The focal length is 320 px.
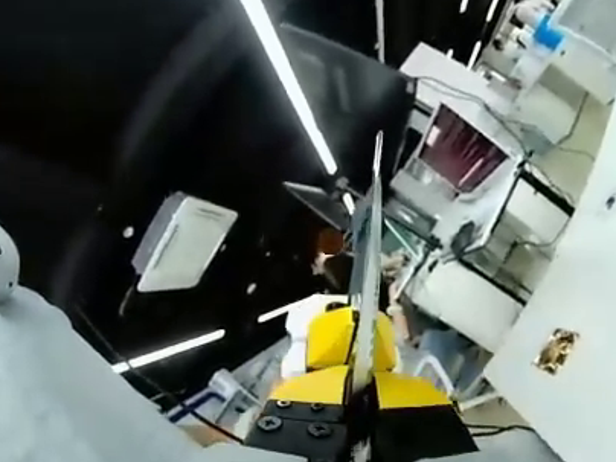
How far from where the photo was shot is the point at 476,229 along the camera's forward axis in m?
0.689

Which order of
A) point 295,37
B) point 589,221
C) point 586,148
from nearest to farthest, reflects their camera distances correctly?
1. point 589,221
2. point 295,37
3. point 586,148

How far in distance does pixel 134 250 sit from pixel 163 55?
1.788 meters

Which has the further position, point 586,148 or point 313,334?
point 586,148

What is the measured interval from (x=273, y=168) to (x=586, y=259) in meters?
3.533

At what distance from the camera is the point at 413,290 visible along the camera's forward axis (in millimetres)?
1742

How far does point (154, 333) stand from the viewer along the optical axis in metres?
3.751

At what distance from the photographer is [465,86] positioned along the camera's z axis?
3.910m

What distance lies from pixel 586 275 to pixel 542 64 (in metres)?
3.161

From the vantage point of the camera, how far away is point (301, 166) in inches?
160.93

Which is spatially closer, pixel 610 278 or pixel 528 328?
pixel 610 278

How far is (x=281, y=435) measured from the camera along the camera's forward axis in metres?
0.070

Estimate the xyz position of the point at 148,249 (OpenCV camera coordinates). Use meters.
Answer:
(-1.436, 0.168, 2.642)

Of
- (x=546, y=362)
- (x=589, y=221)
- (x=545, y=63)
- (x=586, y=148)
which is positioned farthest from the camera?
(x=545, y=63)

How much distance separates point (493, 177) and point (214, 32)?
2155mm

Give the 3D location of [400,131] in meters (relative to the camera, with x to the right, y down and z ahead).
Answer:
(0.239, -0.263, 0.801)

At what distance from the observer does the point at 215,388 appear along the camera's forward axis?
465.4 centimetres

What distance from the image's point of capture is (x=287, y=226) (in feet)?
15.560

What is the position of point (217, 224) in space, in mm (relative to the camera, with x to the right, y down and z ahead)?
(-893, -55, 3084)

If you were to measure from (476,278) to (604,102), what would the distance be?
2.250 meters

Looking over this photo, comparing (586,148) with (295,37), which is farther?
(586,148)

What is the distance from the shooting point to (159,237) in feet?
8.544

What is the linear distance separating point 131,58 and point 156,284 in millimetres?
2013
